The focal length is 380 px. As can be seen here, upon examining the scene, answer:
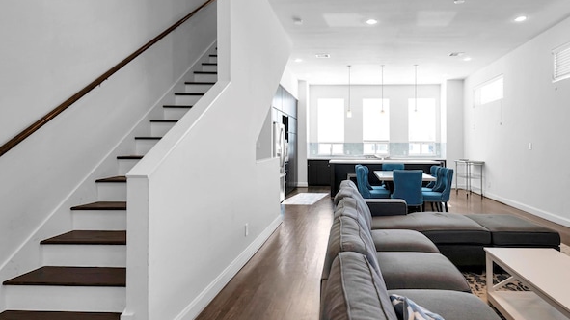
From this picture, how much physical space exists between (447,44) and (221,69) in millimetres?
5271

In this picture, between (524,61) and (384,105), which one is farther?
(384,105)

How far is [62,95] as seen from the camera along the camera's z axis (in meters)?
2.83

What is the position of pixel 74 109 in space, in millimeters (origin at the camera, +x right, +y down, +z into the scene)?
(-1682, -405, 2970)

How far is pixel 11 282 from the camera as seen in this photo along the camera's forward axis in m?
2.31

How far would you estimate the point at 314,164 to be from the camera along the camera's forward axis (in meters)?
11.4

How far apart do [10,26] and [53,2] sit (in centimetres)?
48

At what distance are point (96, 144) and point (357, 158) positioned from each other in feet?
29.8

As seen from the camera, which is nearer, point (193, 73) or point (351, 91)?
point (193, 73)

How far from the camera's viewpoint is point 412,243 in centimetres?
302

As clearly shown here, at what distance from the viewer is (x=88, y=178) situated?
3.14 m

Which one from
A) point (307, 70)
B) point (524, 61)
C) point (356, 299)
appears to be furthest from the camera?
point (307, 70)

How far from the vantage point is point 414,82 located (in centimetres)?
1129

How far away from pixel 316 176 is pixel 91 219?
8.90m

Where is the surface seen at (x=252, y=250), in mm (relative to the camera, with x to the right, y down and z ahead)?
(-371, 1017, 4226)

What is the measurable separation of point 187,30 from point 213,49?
811 millimetres

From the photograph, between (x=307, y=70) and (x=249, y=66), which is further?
(x=307, y=70)

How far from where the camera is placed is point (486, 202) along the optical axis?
26.5 feet

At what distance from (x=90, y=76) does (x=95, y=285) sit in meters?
1.76

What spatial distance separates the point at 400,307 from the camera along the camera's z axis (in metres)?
1.27

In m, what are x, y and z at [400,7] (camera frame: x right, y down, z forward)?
(1.58, -2.09, 5.18)

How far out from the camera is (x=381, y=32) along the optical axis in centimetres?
633

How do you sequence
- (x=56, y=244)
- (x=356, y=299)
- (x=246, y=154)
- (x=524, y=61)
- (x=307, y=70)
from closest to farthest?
(x=356, y=299)
(x=56, y=244)
(x=246, y=154)
(x=524, y=61)
(x=307, y=70)
